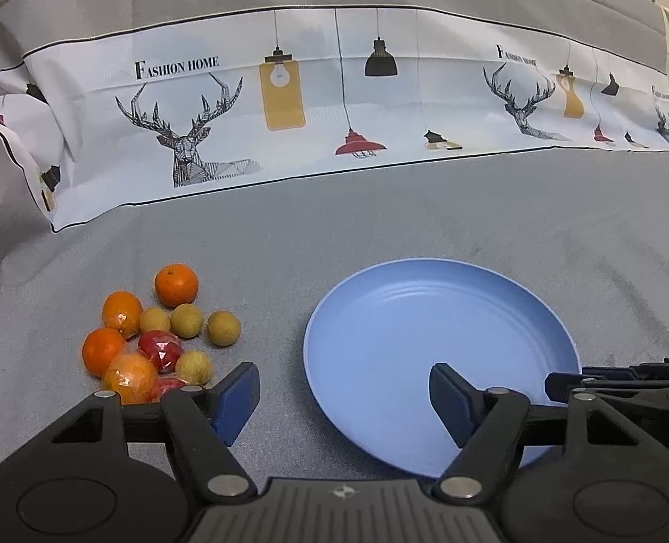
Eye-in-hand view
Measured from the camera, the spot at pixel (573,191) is 50.2 centimeters away.
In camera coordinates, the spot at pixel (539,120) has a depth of 69.0 centimeters.
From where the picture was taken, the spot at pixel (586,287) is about 33.8 centimeters away.
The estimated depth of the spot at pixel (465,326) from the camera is 29.8 centimeters.
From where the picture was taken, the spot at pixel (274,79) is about 55.0 centimeters away.
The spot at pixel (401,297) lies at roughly 31.9 centimeters from the camera.
